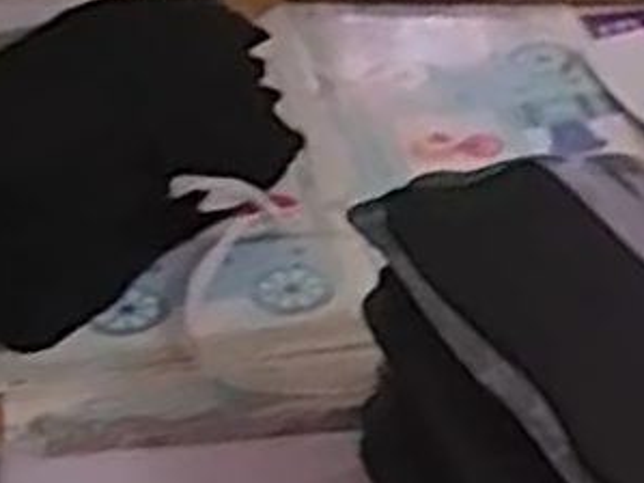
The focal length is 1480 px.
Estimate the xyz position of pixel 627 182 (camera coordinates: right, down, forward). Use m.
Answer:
(0.111, -0.021, 0.542)

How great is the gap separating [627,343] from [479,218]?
173 millimetres

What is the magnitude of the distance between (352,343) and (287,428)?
2.23 inches

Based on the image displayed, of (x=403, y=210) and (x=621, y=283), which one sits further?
(x=621, y=283)

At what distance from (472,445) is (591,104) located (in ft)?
1.193

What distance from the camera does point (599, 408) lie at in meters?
0.753

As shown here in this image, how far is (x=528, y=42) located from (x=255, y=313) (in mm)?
312

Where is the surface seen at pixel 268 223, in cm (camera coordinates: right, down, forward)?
(-2.7, -0.9, 75.1)

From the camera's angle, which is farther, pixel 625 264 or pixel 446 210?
pixel 625 264

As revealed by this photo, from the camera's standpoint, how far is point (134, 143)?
2.284 feet

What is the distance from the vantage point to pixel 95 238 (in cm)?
71.7

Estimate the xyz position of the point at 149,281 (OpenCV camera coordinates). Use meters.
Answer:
(-0.085, 0.020, 0.729)

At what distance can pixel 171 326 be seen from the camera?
0.703 metres

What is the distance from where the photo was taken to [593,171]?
1.796ft

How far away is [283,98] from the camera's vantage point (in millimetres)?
786

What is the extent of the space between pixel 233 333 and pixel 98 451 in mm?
95

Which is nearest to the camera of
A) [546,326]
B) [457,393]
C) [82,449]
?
[457,393]

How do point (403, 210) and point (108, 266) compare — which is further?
point (108, 266)

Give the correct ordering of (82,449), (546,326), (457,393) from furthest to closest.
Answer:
(546,326), (82,449), (457,393)

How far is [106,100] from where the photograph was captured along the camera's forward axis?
708mm

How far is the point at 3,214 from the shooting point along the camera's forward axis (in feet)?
2.286

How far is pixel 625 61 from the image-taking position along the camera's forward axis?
87.0cm

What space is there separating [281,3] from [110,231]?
324mm
